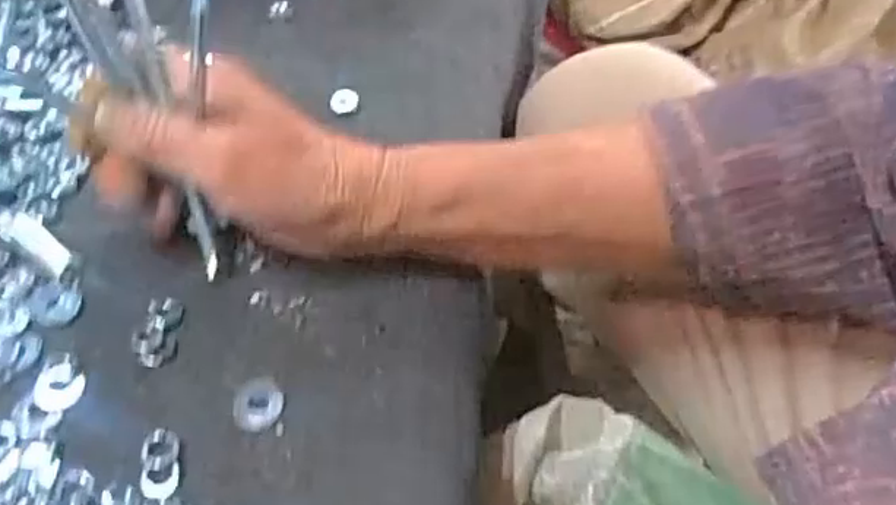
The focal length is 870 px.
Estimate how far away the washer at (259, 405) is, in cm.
32.5
